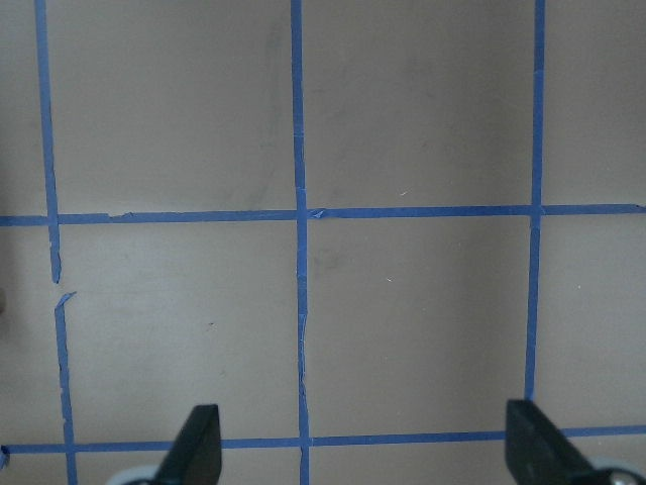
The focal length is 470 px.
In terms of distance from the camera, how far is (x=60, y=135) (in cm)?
44.7

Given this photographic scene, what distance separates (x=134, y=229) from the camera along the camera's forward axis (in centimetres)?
46.0

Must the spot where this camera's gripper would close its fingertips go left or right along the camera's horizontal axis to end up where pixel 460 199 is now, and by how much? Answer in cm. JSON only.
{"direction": "right", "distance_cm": 12.3}

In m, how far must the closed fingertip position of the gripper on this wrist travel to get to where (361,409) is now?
0.35

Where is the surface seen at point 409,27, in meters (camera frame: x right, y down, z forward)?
(0.081, -0.205, 0.445)

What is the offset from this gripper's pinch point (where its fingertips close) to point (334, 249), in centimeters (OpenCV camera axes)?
(-0.2, -5.3, 30.8)

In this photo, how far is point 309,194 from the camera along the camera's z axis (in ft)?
1.51

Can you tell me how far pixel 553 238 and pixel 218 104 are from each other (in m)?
0.36

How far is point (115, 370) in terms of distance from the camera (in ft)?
1.56

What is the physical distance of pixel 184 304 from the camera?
47.1cm

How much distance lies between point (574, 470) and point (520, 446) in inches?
1.05

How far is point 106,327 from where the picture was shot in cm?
47.1

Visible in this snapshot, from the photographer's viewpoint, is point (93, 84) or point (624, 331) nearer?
point (93, 84)

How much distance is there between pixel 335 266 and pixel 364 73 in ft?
0.62

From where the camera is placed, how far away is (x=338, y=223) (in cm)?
46.6

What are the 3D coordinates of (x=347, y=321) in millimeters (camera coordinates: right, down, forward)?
(24, 79, 478)

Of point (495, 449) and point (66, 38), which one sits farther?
point (495, 449)

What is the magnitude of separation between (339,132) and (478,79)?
5.67 inches

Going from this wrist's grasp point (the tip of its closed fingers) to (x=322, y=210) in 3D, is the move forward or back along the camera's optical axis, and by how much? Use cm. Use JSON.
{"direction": "forward", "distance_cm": 30.3}

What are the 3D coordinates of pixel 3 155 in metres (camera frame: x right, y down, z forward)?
(-0.308, -0.085, 0.448)

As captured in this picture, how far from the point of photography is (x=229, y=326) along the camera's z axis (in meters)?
0.47

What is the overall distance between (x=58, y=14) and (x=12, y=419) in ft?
1.32

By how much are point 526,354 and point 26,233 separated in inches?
20.37

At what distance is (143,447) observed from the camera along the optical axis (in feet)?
1.59
